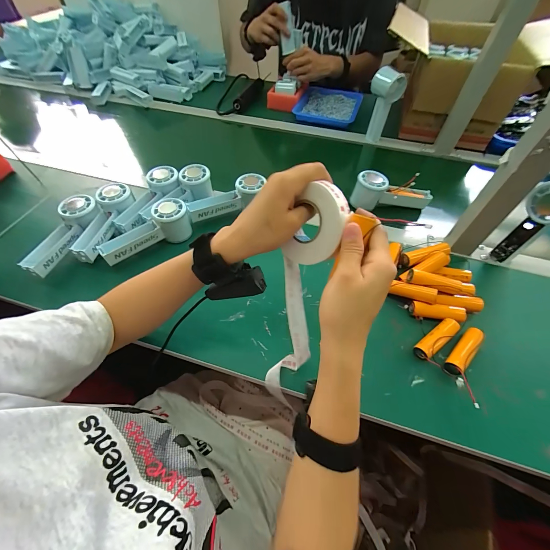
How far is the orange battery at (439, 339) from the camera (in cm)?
35.8
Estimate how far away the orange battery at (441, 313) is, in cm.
38.0
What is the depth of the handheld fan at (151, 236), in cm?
44.3
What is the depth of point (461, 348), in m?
0.341
